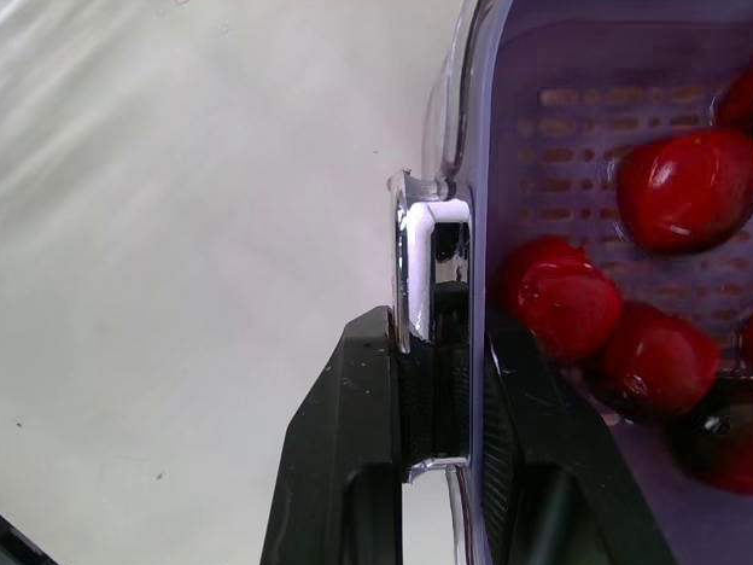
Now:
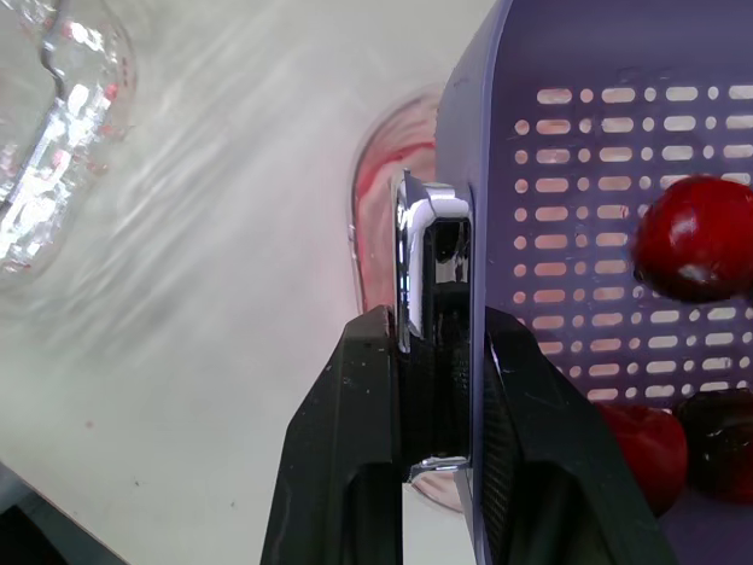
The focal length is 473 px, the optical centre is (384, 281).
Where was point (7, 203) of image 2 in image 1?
out of view
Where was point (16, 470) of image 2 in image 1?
out of view
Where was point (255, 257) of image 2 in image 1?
[210, 110]
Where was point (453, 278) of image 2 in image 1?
moved
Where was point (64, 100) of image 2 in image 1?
out of view
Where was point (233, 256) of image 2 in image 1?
[173, 102]
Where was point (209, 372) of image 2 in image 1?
[123, 286]
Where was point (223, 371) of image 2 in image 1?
[146, 287]
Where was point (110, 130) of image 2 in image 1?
out of view
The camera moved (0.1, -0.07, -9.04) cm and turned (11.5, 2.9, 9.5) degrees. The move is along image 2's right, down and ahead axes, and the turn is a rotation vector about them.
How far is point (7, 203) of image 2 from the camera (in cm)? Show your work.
In image 1: out of view, so can't triangulate
Depth by eye: about 21.2 cm
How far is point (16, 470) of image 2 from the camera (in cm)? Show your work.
In image 1: out of view, so can't triangulate
Depth by eye: about 21.3 cm
